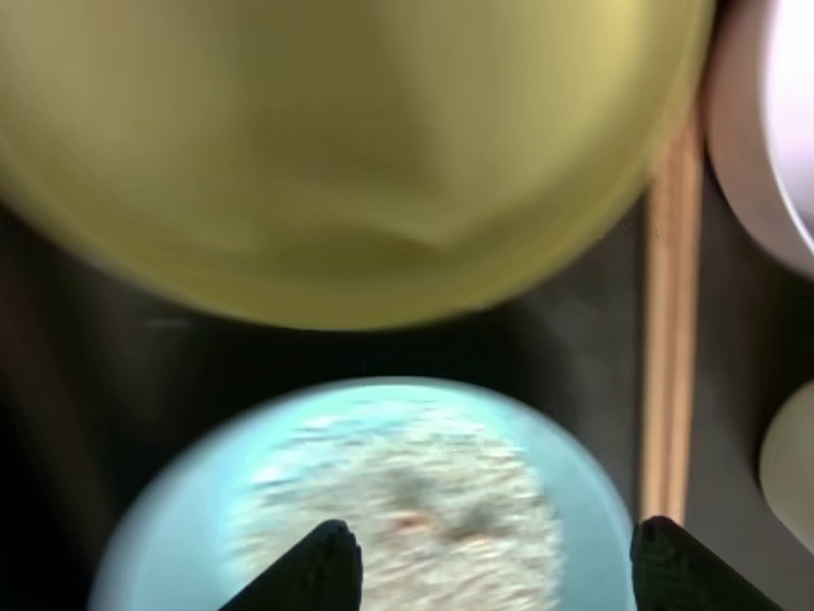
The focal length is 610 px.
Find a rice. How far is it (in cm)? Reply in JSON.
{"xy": [403, 468], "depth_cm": 17.2}
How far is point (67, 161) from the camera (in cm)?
15.0
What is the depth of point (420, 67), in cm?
16.2
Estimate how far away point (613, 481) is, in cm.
19.4
